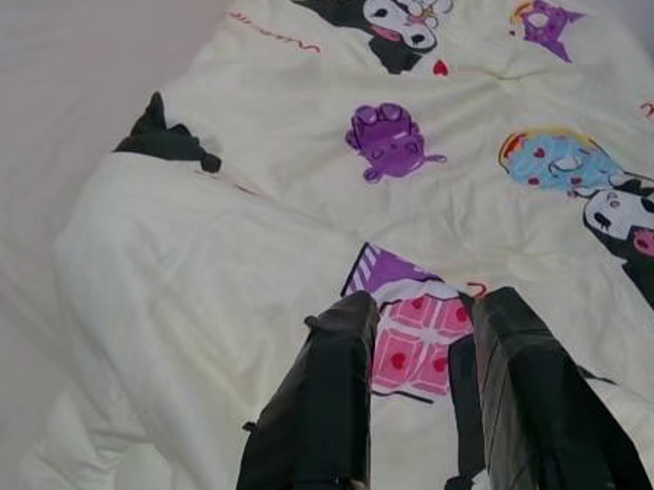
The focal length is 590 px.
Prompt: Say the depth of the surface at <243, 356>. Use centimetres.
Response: Seen from the camera, the surface at <243, 356> lies at a depth of 33.9 centimetres.

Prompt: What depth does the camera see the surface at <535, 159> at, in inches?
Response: Looking through the camera, the surface at <535, 159> is about 24.8 inches away.

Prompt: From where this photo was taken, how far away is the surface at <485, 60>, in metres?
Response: From where the picture was taken, the surface at <485, 60> is about 0.773 metres away.

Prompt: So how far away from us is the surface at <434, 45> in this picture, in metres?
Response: The range from the camera to the surface at <434, 45> is 0.782 metres.

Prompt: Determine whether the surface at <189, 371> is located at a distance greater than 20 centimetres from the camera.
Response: yes

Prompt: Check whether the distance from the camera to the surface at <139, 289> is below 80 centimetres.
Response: yes

